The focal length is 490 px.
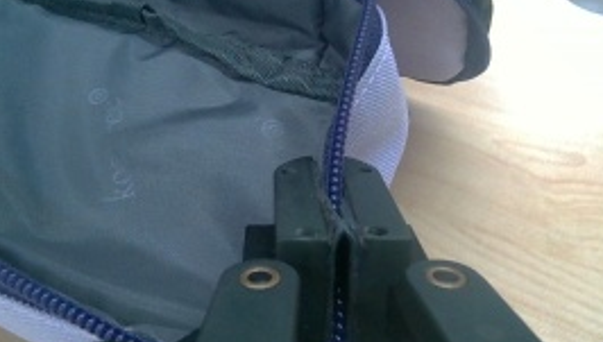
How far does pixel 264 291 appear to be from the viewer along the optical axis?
6.7cm

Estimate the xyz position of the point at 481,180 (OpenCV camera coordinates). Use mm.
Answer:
(73, 4, 204)

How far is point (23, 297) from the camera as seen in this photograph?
87mm

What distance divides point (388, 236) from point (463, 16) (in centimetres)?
11.5

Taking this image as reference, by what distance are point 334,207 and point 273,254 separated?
1.5 cm

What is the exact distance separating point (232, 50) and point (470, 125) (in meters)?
0.122

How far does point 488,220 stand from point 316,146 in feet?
0.338

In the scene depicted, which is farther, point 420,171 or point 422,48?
point 420,171

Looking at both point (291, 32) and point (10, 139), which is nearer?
point (10, 139)

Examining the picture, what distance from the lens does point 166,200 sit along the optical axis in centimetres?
10.7

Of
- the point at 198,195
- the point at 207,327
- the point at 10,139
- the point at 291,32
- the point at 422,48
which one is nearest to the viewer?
the point at 207,327

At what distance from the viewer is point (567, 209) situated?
7.66 inches

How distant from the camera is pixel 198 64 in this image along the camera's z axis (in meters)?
0.146

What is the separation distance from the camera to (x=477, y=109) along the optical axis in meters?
0.229

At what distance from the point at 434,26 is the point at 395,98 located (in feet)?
0.180

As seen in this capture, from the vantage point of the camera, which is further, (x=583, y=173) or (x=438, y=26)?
(x=583, y=173)

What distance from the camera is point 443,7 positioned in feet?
0.536

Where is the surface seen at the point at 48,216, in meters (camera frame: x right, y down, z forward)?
(-0.056, 0.010, 0.106)

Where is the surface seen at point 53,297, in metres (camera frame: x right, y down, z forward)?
(-0.046, 0.023, 0.088)

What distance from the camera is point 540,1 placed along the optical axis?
0.278 m

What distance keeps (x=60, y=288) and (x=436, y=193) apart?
14.9 cm

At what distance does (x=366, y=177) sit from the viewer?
96mm

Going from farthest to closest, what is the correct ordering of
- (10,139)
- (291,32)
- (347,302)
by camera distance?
(291,32), (10,139), (347,302)
